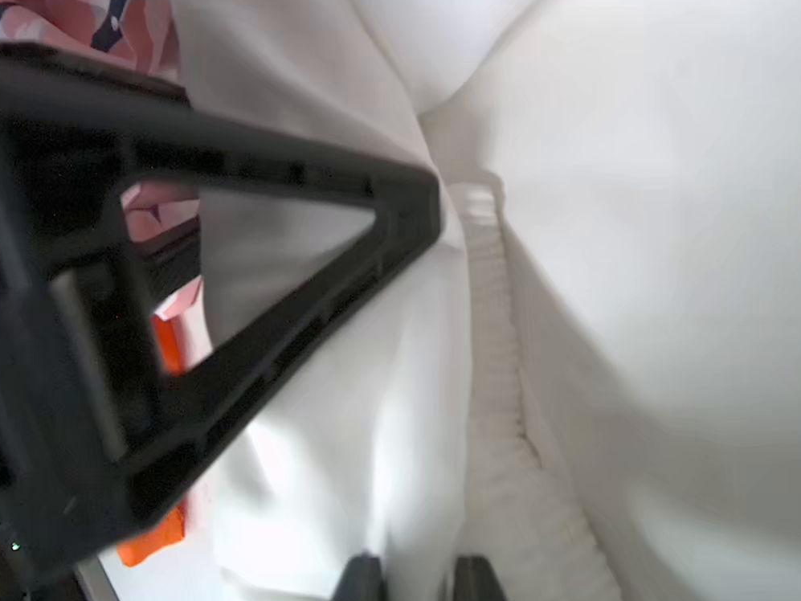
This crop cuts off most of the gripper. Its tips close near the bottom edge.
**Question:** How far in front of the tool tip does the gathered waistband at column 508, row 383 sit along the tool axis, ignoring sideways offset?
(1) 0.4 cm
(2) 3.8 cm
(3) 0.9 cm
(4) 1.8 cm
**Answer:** (2)

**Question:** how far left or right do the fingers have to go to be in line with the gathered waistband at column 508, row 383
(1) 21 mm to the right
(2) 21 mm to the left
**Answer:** (1)

